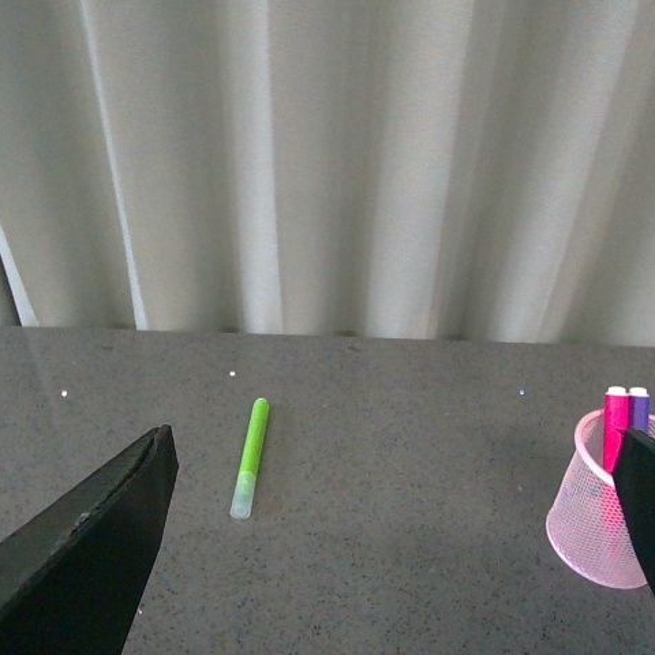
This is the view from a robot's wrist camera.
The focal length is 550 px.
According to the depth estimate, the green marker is 46.8cm from the camera.
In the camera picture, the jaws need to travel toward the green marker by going down.
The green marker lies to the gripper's left.
